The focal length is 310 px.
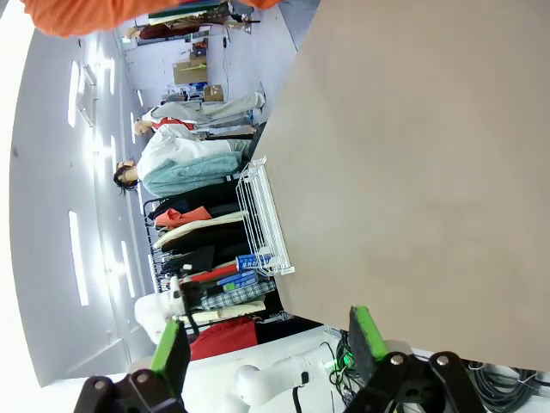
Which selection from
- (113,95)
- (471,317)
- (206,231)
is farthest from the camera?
(113,95)

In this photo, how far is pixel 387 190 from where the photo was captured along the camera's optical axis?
1.493 ft

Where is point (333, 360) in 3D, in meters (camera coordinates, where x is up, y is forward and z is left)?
(-0.515, 0.994, -0.201)

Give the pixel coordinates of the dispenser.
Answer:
(262, 218)

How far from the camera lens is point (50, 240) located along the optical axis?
8.377 feet

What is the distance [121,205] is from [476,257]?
5036 millimetres

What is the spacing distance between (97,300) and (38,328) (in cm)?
122.3

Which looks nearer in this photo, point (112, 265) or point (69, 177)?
point (69, 177)

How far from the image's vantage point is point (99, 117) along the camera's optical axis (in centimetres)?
400.7

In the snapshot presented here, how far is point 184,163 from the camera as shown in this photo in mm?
1884

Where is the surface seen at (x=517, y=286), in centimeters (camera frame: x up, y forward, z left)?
(-7.4, 23.9, -24.4)

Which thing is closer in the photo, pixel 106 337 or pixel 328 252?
pixel 328 252

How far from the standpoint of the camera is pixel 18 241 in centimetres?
204.0

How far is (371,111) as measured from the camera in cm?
45.1

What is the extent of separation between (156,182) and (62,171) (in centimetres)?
204.6

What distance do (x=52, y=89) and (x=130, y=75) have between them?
247.4cm

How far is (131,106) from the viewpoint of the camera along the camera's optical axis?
5.099m

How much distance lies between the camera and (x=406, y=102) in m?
0.366
